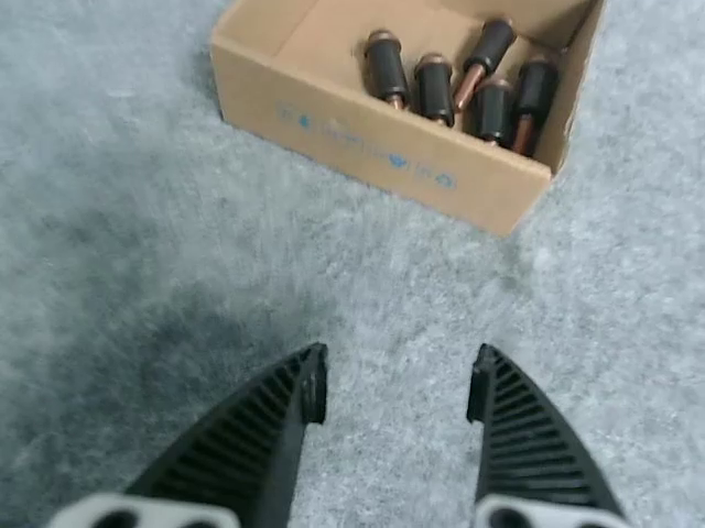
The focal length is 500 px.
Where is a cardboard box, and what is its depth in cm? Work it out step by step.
Pixel: (364, 136)
Edges: (223, 117), (573, 117)
Apparent size = 573 − 223 = 350 px
True size ≈ 16.3 cm
Distance from the camera = focal length × true size ÷ apparent size = 500 × 16.3 ÷ 350 = 23.3 cm
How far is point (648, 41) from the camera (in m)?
0.322
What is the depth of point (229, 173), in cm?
23.5
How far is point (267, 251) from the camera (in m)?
0.220
